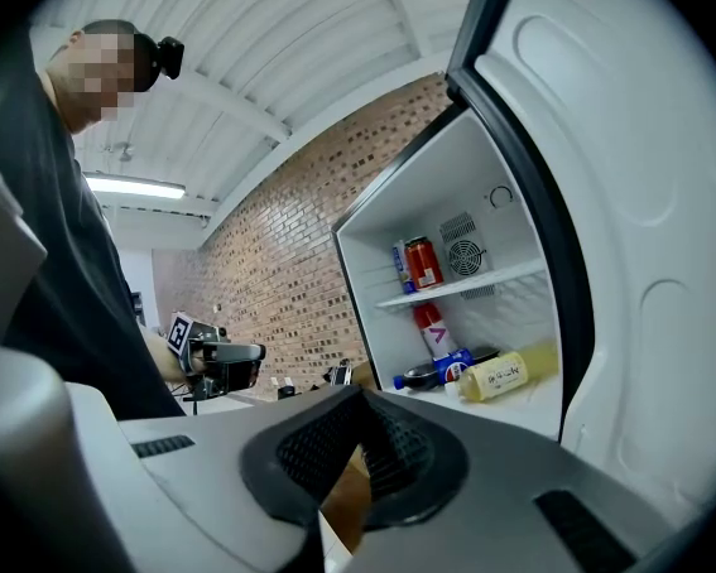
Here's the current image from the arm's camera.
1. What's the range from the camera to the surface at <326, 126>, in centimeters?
147.7 cm
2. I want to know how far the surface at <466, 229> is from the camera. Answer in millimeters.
408 mm
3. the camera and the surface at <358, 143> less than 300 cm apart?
Yes
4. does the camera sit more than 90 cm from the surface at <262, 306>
Yes
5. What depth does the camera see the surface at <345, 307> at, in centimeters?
152.6 cm
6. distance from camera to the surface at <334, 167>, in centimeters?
147.1 cm
